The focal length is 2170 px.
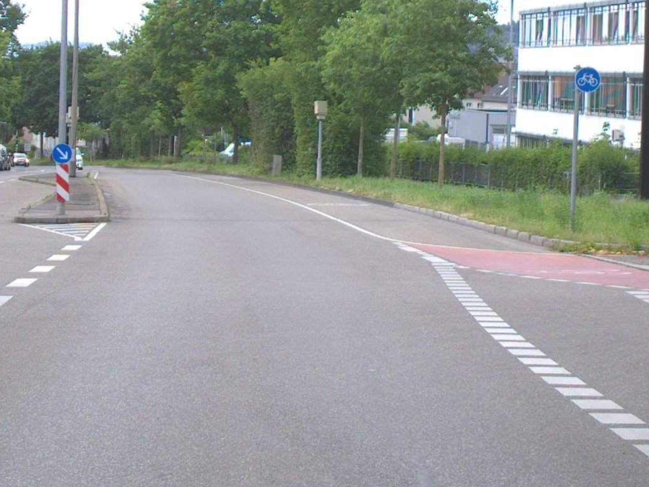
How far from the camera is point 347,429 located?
1170 cm

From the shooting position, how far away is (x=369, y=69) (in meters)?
67.8

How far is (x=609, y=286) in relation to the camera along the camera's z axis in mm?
25225

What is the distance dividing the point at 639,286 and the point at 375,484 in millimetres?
15853

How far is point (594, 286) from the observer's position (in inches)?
991

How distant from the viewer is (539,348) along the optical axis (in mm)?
16793

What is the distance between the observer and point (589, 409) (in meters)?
12.8

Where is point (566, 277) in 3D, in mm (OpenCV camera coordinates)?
(2941, 415, 26496)

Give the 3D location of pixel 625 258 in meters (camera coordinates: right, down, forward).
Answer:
(4.25, 0.21, 30.87)

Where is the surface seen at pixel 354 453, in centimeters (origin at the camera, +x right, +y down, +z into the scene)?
(15, 103, 1077)

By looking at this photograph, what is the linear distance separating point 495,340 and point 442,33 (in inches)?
1648

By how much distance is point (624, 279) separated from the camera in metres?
26.5

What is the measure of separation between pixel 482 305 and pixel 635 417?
906 centimetres

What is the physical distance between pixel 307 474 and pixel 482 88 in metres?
49.9

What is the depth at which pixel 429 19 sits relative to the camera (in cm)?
5980

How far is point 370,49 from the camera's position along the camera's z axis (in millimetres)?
66634
